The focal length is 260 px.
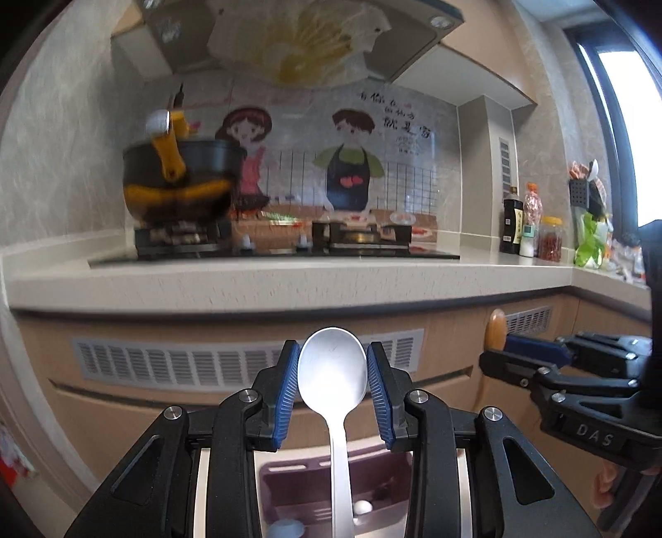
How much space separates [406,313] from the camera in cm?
36.8

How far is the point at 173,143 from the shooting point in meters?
0.26

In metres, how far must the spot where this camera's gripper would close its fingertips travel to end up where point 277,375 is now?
0.05

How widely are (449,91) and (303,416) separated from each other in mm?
1237

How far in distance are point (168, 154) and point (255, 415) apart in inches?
14.85

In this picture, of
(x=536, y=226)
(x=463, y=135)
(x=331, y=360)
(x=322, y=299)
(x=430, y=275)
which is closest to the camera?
(x=331, y=360)

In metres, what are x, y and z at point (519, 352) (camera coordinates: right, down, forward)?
(0.132, 0.051, 0.139)

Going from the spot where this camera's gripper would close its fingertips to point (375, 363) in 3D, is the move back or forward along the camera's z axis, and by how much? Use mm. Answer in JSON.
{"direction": "back", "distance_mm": 30}

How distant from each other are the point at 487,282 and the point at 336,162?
675mm

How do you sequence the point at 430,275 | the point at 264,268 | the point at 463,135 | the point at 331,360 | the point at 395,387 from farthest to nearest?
the point at 463,135 > the point at 430,275 > the point at 264,268 > the point at 331,360 > the point at 395,387

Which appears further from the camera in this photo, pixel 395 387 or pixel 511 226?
pixel 511 226

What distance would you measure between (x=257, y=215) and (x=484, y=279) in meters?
0.70

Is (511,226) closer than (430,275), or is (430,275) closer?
(430,275)

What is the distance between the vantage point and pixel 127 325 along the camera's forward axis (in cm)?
26.4

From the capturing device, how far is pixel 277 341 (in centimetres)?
32.5

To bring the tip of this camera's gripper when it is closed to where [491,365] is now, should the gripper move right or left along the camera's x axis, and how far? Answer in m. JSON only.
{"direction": "right", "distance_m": 0.102}

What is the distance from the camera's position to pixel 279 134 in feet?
2.51

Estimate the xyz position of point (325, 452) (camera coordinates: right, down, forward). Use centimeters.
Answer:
(-1.2, 30.1, 37.1)

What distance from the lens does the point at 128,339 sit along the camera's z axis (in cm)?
26.7

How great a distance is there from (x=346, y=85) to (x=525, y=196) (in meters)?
0.82

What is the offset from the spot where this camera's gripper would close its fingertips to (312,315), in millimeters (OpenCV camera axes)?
(-25, 12, 199)

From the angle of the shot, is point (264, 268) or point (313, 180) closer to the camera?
point (264, 268)

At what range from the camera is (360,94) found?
79.2 cm

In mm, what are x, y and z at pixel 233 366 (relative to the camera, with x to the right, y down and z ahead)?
(-136, 119, 316)

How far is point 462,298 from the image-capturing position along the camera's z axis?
0.39 m

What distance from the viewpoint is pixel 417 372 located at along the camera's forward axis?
400mm

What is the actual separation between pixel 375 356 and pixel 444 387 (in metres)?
0.42
